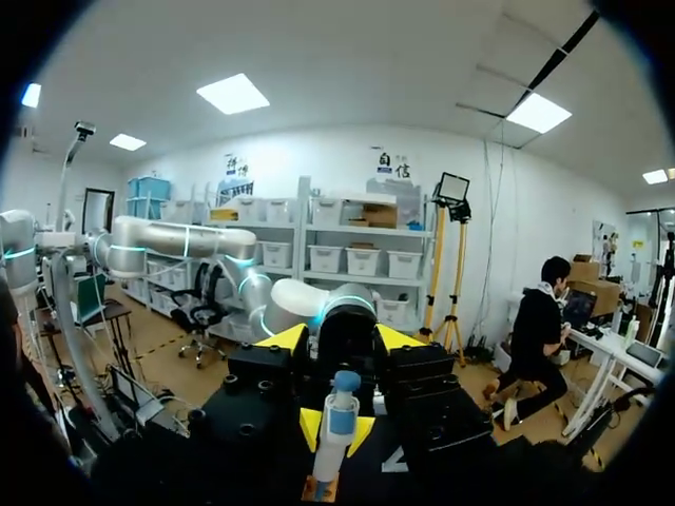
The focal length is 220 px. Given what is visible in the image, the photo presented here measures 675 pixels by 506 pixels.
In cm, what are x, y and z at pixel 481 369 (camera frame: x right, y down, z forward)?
(147.4, 130.2, 174.0)

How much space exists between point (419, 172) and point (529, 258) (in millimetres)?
1820

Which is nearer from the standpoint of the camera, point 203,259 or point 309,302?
point 309,302

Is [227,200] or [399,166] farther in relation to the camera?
[227,200]

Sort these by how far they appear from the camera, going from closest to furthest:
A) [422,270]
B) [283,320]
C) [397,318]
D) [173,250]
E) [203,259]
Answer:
[283,320] → [173,250] → [397,318] → [422,270] → [203,259]

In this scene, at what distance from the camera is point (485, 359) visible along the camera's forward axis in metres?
1.898

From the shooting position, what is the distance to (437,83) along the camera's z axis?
4.564 feet

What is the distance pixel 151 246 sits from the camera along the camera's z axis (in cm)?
47.5

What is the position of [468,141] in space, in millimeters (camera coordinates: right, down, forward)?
(1542, -1269, 2171)

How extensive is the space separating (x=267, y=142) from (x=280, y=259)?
1602 mm

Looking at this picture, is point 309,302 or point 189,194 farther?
point 189,194

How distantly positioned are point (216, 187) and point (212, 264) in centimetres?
130.0

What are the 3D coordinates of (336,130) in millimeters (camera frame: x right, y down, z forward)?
(-57, -1382, 2402)

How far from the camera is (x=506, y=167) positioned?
6.885 feet

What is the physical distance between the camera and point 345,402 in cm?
12.0

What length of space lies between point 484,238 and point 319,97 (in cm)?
233.7

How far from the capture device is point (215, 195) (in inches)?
99.96

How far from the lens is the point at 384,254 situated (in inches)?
85.39

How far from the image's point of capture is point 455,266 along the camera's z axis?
2.198 m

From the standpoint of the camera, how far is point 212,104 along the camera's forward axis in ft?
5.854

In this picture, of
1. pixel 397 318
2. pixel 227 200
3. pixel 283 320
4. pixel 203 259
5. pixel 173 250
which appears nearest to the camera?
pixel 283 320

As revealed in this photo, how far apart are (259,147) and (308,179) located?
121.0cm

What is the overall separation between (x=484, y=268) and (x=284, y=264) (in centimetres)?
216.8
